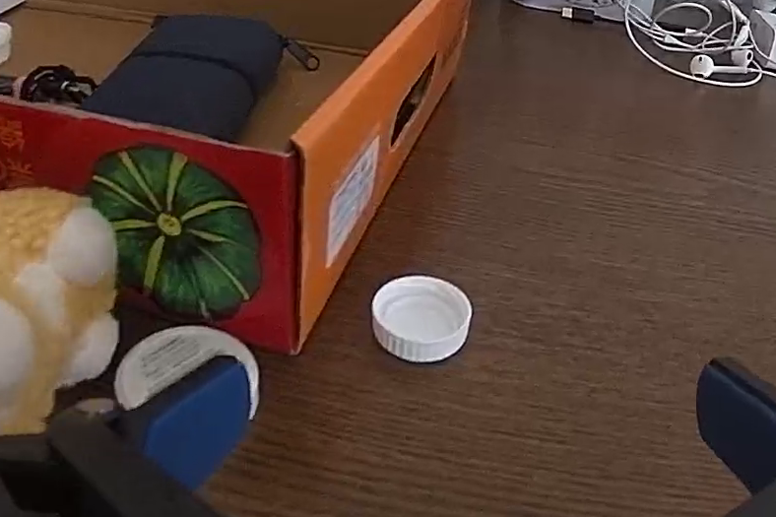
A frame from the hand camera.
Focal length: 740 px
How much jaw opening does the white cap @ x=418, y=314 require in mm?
Around 30 mm

